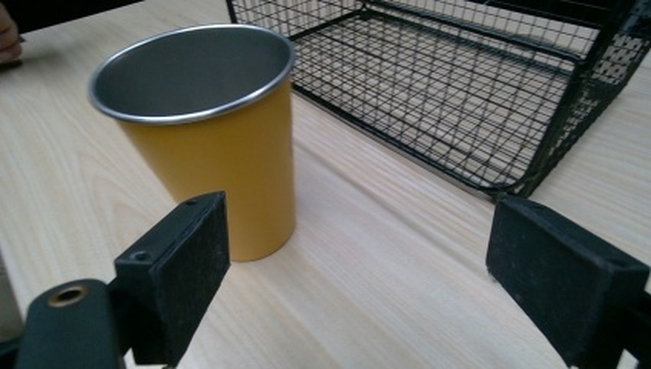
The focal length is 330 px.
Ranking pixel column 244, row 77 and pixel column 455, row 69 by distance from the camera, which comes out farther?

pixel column 455, row 69

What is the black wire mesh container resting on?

The black wire mesh container is on a light wood-grain table.

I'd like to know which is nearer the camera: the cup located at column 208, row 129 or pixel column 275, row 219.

the cup located at column 208, row 129

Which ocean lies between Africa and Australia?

The Indian Ocean lies between Africa and Australia.

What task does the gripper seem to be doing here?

Possibly reaching toward items on a table

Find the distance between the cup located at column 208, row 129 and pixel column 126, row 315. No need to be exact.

around 3in

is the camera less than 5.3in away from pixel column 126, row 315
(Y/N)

Y

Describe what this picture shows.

Two dark gripper jaws are open over a pale wood-grain surface, with a yellow metal-rimmed cup on the left and a black wire basket behind.

